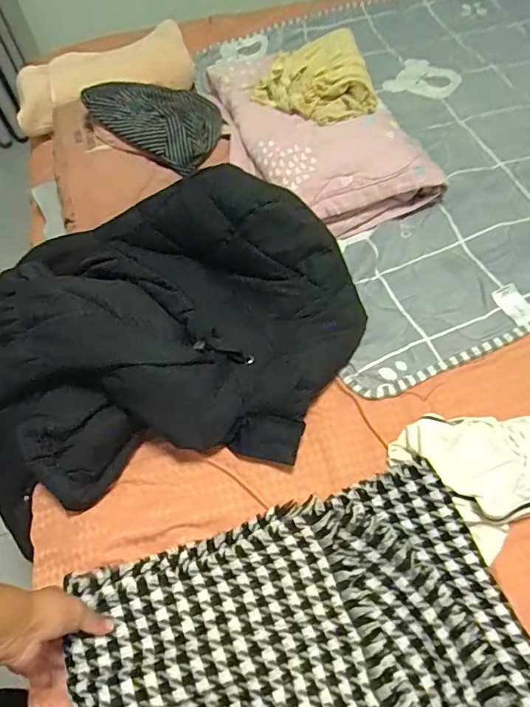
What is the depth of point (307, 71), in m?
0.872
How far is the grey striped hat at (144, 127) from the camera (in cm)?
83.2
